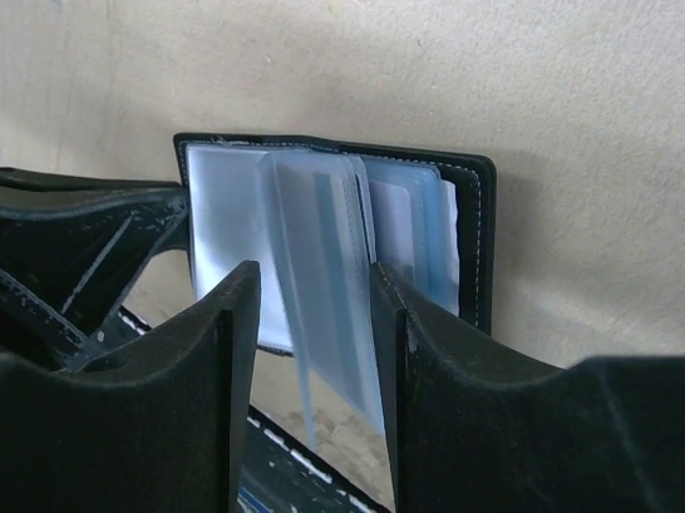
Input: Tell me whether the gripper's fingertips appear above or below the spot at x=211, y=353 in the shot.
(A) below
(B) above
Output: B
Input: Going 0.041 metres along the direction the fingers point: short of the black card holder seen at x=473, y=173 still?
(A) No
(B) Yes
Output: A
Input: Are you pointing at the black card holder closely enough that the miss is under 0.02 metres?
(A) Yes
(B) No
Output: B
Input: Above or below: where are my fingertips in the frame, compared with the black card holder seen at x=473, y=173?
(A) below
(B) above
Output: A
